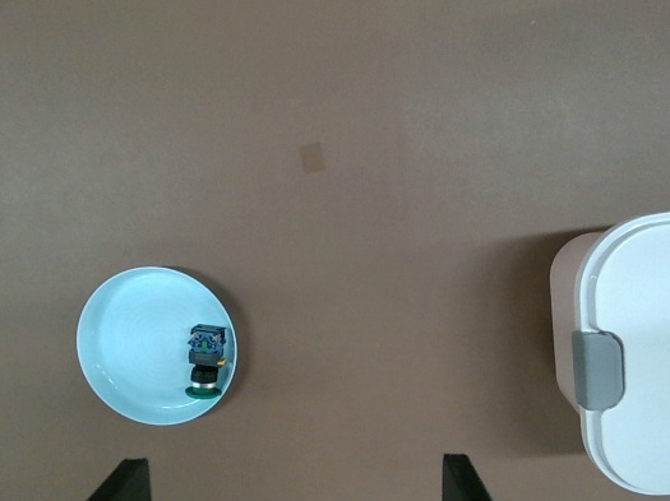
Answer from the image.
lens-to-spot at pixel (628, 324) distance (centimetres): 39
lens-to-spot at pixel (326, 459) distance (centimetres): 57
lens-to-spot at pixel (438, 37) distance (centimetres): 53
lens-to-spot at pixel (97, 161) distance (centimetres): 55
lens-to-spot at pixel (521, 49) distance (centimetres): 52
lens-to-spot at pixel (596, 17) distance (centimetres): 52
range to the spot at pixel (669, 50) (centimetres): 52
